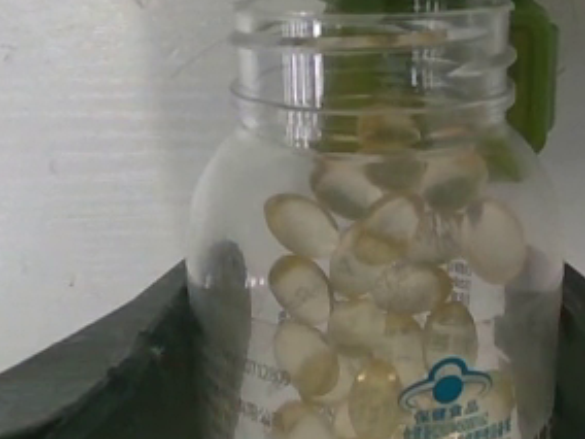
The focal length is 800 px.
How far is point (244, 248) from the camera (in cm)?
9.6
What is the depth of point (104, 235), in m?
0.18
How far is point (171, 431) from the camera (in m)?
0.10
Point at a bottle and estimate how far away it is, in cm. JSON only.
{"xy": [375, 246], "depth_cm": 9.2}
